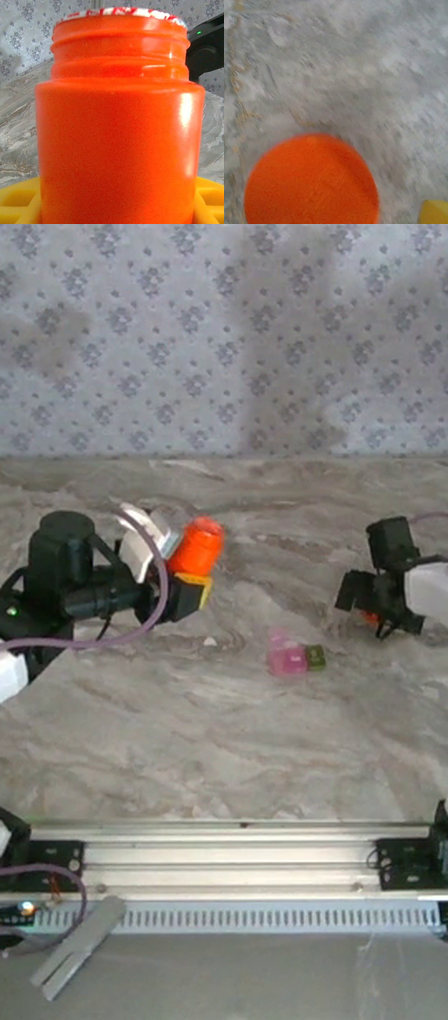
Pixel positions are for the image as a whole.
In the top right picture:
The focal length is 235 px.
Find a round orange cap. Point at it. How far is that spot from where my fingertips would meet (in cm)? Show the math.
Where the fingertips would meet: at (313, 213), depth ≈ 9.3 cm
Round orange cap: at (311, 199), depth ≈ 8.5 cm
Ahead = object depth - fingertip depth = 8.5 - 9.3 = -0.8 cm
Right of the fingertips ≈ -0.1 cm
Down from the fingertips ≈ -0.8 cm
Distance = √(ahead² + right² + down²) = √((-0.8)² + (-0.1)² + (-0.8)²) = 1.1 cm
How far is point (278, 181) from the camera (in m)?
0.086
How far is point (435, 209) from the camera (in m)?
0.083
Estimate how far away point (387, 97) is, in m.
0.099
